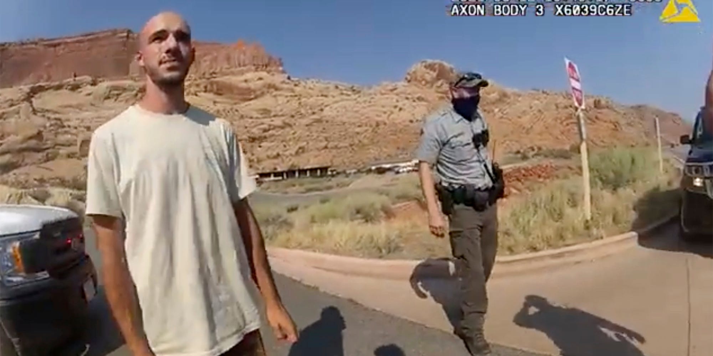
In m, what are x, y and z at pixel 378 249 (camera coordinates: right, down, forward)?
(0.09, 0.28, 2.74)

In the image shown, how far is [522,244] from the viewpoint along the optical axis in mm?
2797

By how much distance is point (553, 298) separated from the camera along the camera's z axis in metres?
2.74

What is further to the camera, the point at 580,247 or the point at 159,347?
the point at 580,247

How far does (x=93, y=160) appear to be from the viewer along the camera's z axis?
1.39 meters

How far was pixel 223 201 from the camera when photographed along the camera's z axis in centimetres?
146

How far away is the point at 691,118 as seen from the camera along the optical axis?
267 centimetres

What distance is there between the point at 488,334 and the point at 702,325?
0.78 meters

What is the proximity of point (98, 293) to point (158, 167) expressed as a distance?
83 cm

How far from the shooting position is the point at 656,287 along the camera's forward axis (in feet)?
8.87

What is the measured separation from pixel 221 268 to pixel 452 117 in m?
1.33

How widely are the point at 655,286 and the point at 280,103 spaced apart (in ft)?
5.16

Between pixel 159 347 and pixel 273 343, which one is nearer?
pixel 159 347

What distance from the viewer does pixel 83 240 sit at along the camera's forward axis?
6.82 ft

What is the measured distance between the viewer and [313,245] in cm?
266

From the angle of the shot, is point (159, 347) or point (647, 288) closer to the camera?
point (159, 347)

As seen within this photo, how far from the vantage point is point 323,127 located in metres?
2.62

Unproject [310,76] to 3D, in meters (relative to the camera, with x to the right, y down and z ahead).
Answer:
(-0.16, -0.36, 2.50)

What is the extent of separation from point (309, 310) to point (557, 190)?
3.48ft

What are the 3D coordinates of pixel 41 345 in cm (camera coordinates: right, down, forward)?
(-88, 47, 199)

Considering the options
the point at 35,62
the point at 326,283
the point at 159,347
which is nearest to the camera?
the point at 159,347

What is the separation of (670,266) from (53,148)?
229 centimetres

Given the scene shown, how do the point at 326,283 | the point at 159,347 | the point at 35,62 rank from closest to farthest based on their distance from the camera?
the point at 159,347 → the point at 35,62 → the point at 326,283
